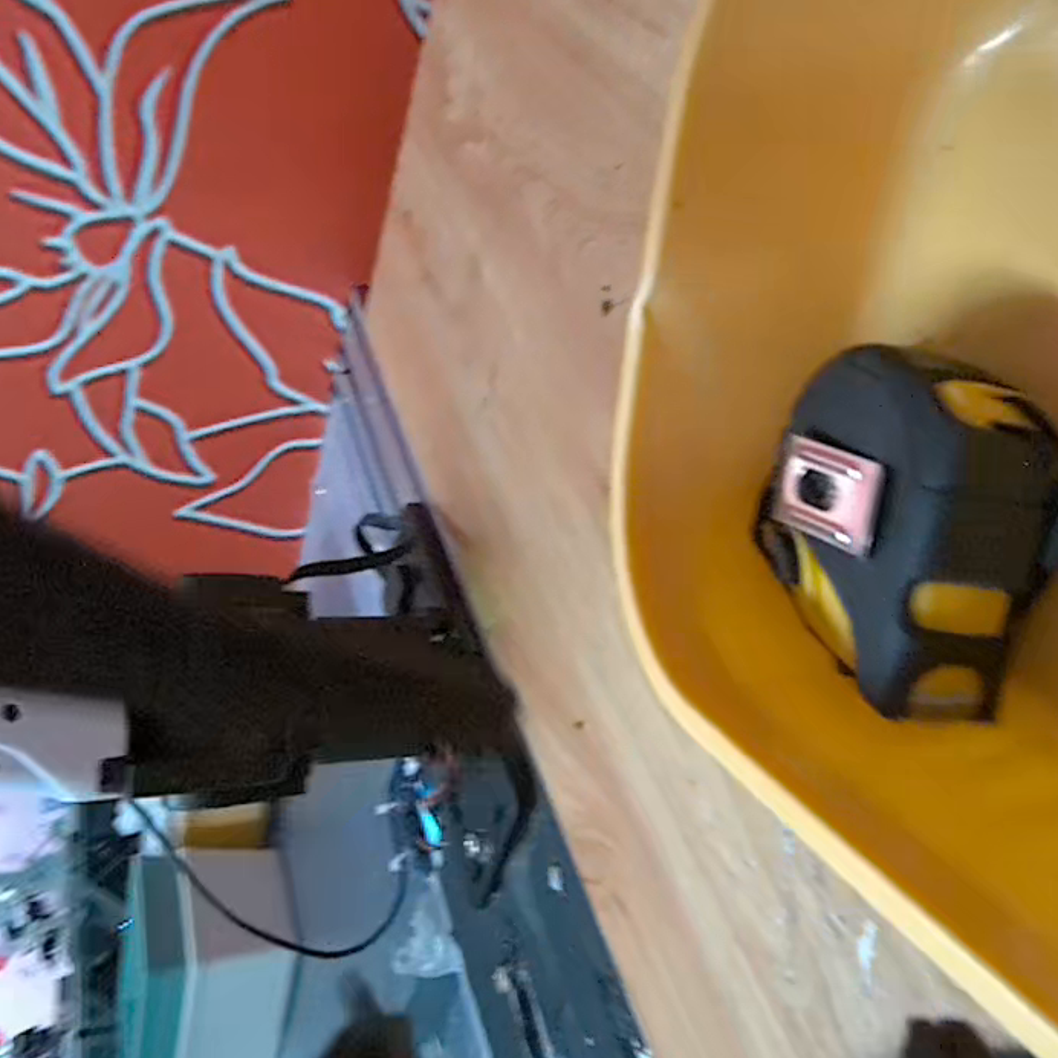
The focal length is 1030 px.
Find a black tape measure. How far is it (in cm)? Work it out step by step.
Position in the image: (928, 500)
Endpoints: (841, 663), (988, 376)
Size in pixels = √((988 - 841)² + (663 - 376)²) = 322 px
True size ≈ 6.1 cm
Depth = focal length · true size / size in pixels = 1030 · 6.1 / 322 = 19.5 cm
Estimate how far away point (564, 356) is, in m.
0.414
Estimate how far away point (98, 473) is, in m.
0.703
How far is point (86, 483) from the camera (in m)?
0.704
